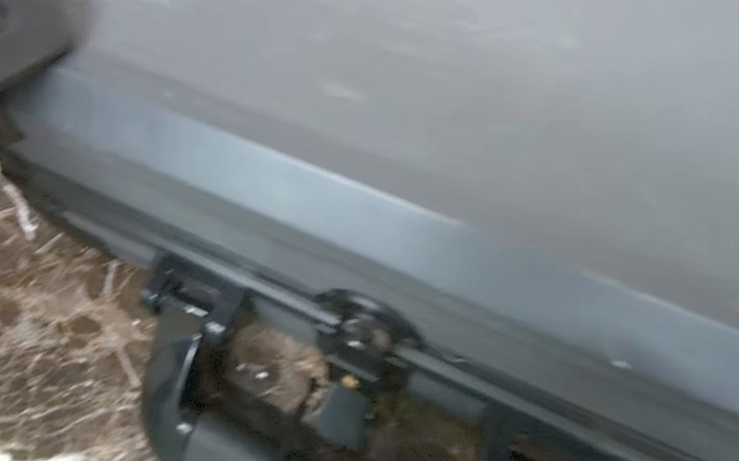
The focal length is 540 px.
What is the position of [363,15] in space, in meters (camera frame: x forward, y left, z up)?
(0.157, 0.003, 0.059)

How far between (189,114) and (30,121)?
0.169 feet

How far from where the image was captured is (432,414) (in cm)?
21.0

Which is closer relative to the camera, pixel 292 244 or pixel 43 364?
pixel 292 244

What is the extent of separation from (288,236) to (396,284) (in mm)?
30

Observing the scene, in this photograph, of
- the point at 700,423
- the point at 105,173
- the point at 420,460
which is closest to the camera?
the point at 700,423

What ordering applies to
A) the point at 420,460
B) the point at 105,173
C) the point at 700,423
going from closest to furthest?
the point at 700,423 < the point at 105,173 < the point at 420,460

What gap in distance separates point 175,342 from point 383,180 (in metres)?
0.10

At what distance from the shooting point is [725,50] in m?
0.16

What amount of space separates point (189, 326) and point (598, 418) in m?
0.13

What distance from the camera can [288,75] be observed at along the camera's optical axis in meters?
0.14

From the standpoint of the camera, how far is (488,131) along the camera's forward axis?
5.56 inches

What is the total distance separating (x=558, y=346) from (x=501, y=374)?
1.11 inches

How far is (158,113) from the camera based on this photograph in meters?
0.14

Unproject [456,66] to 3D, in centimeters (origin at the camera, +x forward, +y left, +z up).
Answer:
(15.0, -2.3, 4.2)

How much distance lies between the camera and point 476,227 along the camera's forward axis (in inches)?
5.06

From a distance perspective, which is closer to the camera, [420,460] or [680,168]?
[680,168]

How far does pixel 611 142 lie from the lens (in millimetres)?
142

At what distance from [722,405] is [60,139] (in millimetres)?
175

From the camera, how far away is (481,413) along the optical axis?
178 mm

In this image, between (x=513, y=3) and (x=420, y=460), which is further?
(x=420, y=460)

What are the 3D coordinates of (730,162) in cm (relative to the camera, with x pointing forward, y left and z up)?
(14.2, -8.8, 1.6)

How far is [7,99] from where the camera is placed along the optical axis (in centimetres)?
14.5
